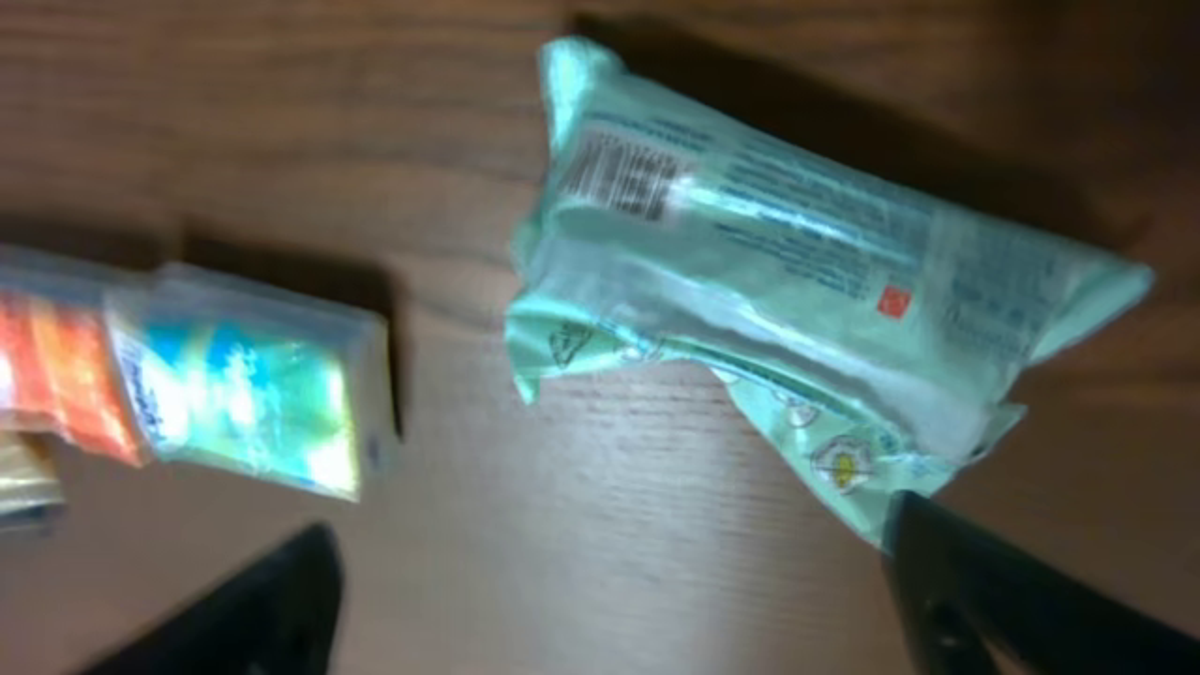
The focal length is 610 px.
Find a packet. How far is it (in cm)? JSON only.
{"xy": [252, 359], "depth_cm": 16.3}
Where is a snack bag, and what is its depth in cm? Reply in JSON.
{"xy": [60, 390], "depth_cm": 18.4}
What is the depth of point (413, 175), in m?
0.158
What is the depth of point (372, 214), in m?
0.166
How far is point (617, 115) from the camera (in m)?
0.123
